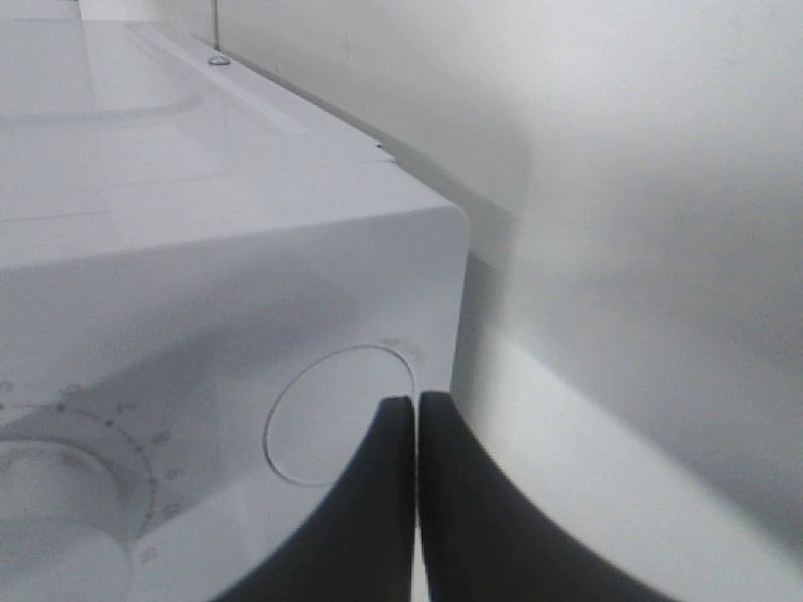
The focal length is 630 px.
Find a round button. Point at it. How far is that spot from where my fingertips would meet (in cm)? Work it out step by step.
Where the fingertips would meet: at (402, 441), depth ≈ 12.0 cm
Round button: at (329, 420), depth ≈ 13.2 cm
Ahead = object depth - fingertip depth = 13.2 - 12.0 = 1.2 cm
Right of the fingertips ≈ -1.5 cm
Down from the fingertips ≈ -0.1 cm
Distance = sqrt(ahead^2 + right^2 + down^2) = sqrt(1.2^2 + (-1.5)^2 + (-0.1)^2) = 1.9 cm
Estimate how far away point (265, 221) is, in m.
0.111
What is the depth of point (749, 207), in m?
0.098
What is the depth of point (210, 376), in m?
0.113
